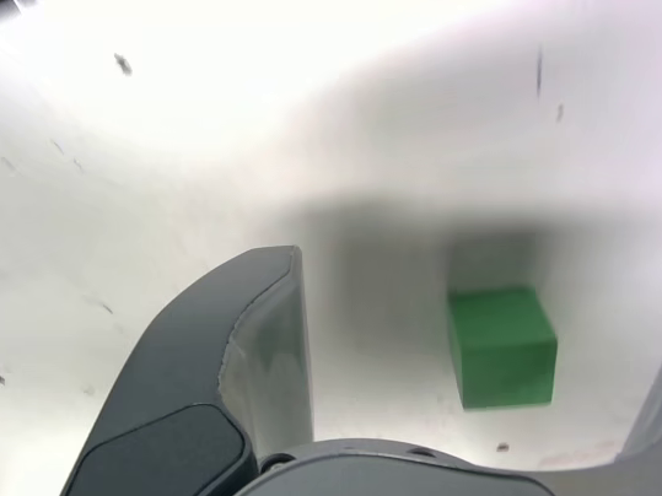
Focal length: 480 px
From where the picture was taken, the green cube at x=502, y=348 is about 20.4 centimetres away.
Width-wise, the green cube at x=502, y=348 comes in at 4.2 centimetres.
